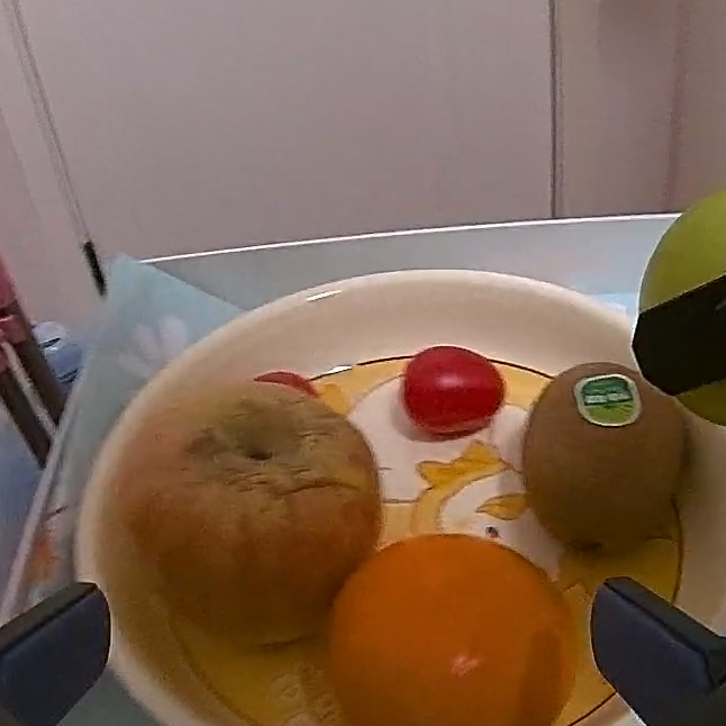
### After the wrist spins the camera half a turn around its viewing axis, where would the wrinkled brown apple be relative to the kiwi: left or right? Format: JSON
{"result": "right"}

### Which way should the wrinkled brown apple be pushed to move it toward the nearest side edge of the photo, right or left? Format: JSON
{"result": "left"}

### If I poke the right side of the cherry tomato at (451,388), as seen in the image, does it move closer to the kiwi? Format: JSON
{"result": "no"}

